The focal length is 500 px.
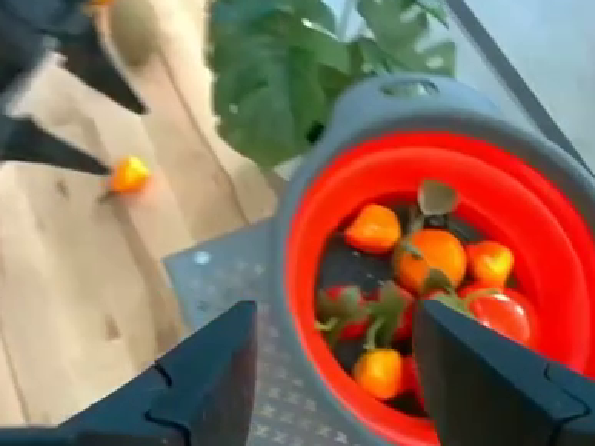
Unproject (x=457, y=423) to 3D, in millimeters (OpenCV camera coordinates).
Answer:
(27, 34, 83)

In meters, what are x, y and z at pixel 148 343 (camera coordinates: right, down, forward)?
(-0.126, 0.102, 0.422)

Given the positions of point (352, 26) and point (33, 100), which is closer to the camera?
point (352, 26)

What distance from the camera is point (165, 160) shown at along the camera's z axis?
0.496 m

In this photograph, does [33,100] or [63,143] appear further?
[33,100]

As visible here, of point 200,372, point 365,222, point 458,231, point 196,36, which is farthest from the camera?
point 196,36

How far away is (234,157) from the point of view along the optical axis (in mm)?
509

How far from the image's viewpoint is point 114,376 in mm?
407

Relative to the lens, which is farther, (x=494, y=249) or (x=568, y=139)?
(x=568, y=139)

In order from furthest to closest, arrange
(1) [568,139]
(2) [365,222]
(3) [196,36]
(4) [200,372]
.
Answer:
(1) [568,139]
(3) [196,36]
(2) [365,222]
(4) [200,372]

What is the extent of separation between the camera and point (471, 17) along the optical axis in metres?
1.913

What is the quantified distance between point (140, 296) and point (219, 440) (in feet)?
1.271

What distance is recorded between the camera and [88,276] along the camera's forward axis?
1.437 ft

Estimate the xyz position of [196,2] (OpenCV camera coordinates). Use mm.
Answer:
(-117, -255, 588)

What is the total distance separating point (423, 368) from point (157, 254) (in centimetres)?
38.8

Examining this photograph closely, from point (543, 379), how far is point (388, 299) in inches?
8.51

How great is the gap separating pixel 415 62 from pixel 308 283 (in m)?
0.174

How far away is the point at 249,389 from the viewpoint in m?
0.095

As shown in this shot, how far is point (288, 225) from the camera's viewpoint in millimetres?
245

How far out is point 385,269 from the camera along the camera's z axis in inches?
12.54

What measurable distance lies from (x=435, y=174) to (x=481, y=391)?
0.252 m

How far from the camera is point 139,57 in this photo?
0.531 metres

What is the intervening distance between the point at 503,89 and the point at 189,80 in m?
1.532
